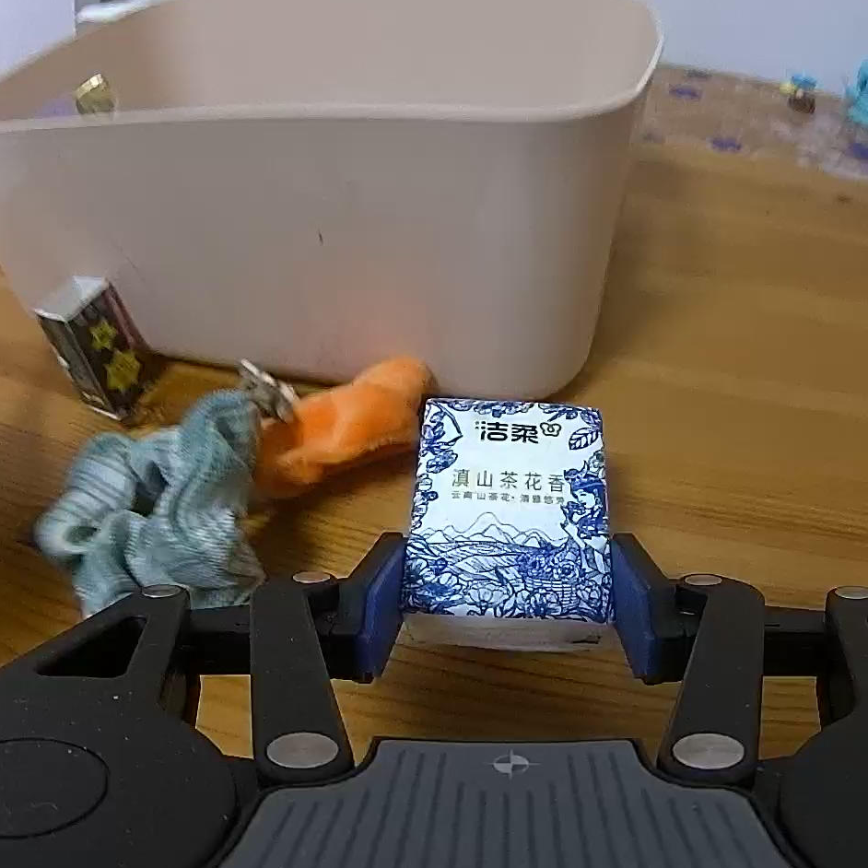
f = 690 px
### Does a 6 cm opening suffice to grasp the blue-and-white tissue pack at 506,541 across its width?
Yes.

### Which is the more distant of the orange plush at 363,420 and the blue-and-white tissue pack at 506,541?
The orange plush.

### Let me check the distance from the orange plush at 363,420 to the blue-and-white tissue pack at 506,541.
8.5 cm.

